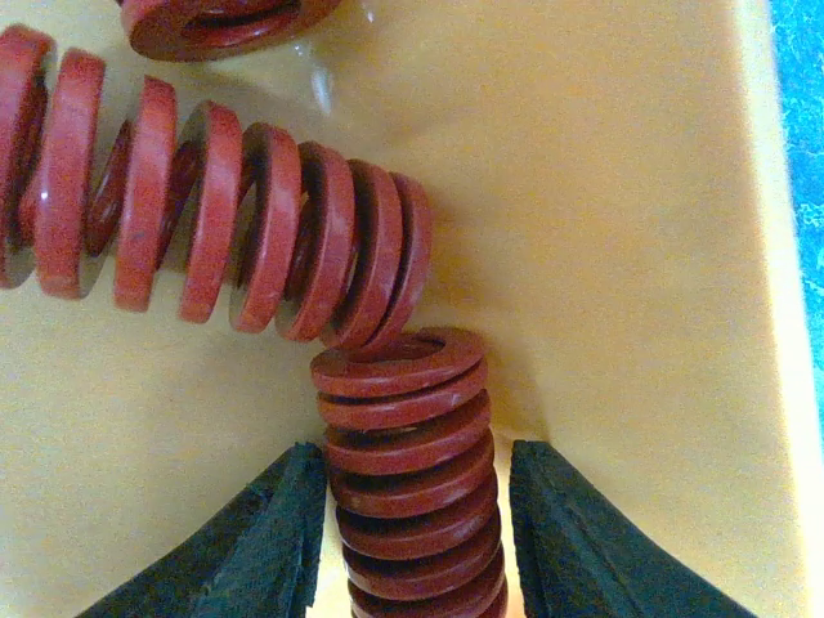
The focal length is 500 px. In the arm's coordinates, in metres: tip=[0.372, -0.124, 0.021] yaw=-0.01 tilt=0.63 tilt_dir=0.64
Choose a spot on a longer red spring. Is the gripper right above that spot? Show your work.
Longer red spring: at (336, 243)
Where the gripper would land: (423, 491)
Gap right in the picture ~ -0.021 m
Gap up in the picture ~ 0.045 m
Picture right, in the arm's axes = (cos(yaw), sin(yaw)) = (cos(-0.01), sin(-0.01)) = (1.000, -0.010)
Picture up, in the arm's axes = (-sin(yaw), cos(yaw)) = (0.010, 1.000)
Move = gap right * picture right + gap up * picture up = -0.021 * (1.000, -0.010) + 0.045 * (0.010, 1.000) = (-0.021, 0.045) m
Goal = tip + move = (0.372, -0.124) + (-0.021, 0.045) = (0.351, -0.079) m
Distance to move = sqrt((-0.021)**2 + 0.045**2) = 0.050 m
Lined up (within 0.02 m)? 0.050 >= 0.02, so no
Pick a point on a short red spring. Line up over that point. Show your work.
Short red spring: at (410, 451)
Where the gripper would land: (423, 491)
Gap right in the picture ~ -0.009 m
Gap up in the picture ~ 0.013 m
Picture right, in the arm's axes = (cos(yaw), sin(yaw)) = (cos(-0.01), sin(-0.01)) = (1.000, -0.010)
Picture up, in the arm's axes = (-sin(yaw), cos(yaw)) = (0.010, 1.000)
Move = gap right * picture right + gap up * picture up = -0.009 * (1.000, -0.010) + 0.013 * (0.010, 1.000) = (-0.009, 0.013) m
Goal = tip + move = (0.372, -0.124) + (-0.009, 0.013) = (0.363, -0.111) m
Distance to move = sqrt((-0.009)**2 + 0.013**2) = 0.016 m
Lined up before moving (within 0.02 m)? 0.016 < 0.02, so yes
